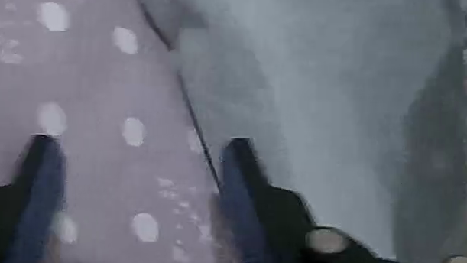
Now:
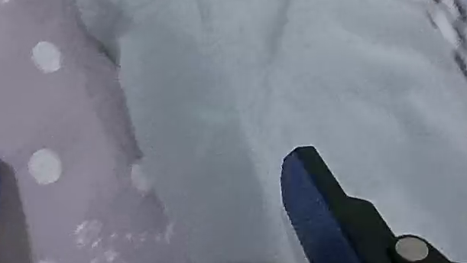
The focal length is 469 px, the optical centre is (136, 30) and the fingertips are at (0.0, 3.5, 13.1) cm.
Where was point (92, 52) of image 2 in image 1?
[155, 38]
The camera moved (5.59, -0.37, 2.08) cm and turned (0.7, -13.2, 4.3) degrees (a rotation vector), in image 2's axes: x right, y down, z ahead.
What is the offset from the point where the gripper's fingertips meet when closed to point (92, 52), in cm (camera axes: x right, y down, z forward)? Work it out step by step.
In image 1: (155, 38)
Lens distortion: small
With the camera's turn undone = (155, 38) rotated by (-0.7, 13.2, -4.3) degrees = (267, 38)
Parallax in x = 267 - 92 = 175 px
Pixels from centre = 267 - 136 = 131 px
Depth = (focal length · move right - pixels from centre · move ahead) / parallax = (469 · 5.59 - 131 · 2.08) / 175 = (2621.71 - 272.48) / 175 = 2349.23 / 175 = 13.4 cm
Right of the camera = (x - centre x) · depth / focal length = (92 - 136) · 13.4 / 469 = -1.3 cm
Down from the camera = (y - centre y) · depth / focal length = (52 - 30) · 13.4 / 469 = 0.6 cm
Offset = (right, down, depth) - fingertips = (-1.3, 0.6, 13.4) - (0.0, 3.5, 13.1) = (-1.3, -2.9, 0.3) cm
Is that point where the fingertips would close? no
